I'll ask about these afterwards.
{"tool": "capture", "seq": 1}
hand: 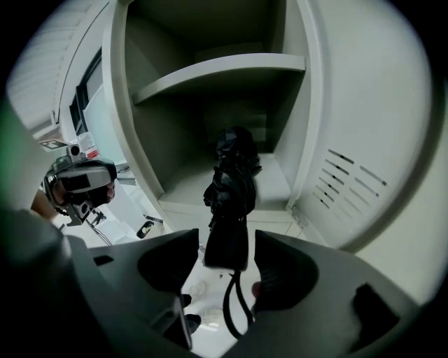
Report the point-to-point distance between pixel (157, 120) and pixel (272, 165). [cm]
30.8
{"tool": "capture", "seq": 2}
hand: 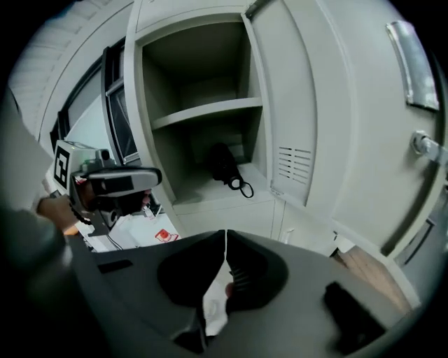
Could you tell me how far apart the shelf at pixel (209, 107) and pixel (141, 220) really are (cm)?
152.6
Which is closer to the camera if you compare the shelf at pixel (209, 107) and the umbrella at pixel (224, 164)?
shelf
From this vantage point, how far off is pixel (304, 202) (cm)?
15.7
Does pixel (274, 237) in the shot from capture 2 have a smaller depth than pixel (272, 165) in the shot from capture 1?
No.
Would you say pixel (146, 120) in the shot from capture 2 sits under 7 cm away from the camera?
No.
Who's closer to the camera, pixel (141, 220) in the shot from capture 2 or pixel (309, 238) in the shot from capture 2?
pixel (309, 238) in the shot from capture 2
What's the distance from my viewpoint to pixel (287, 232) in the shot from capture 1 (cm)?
17.4
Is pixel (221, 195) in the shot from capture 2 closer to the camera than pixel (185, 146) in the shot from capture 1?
Yes.
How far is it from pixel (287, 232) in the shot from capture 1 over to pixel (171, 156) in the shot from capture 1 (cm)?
33.0
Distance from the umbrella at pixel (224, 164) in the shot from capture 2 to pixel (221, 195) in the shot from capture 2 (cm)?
11.4
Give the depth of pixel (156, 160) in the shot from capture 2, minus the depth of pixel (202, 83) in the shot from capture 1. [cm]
5.2
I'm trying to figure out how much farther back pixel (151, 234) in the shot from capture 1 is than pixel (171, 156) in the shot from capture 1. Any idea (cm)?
72.8
